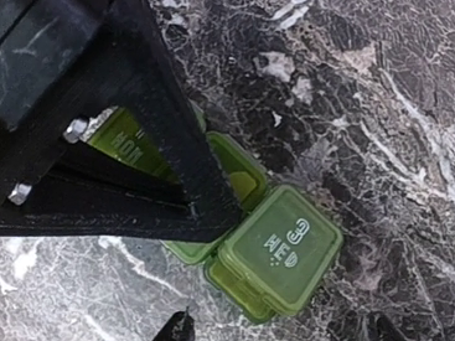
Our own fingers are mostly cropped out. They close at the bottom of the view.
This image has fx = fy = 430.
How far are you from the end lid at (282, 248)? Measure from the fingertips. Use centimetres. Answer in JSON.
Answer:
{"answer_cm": 2.9}
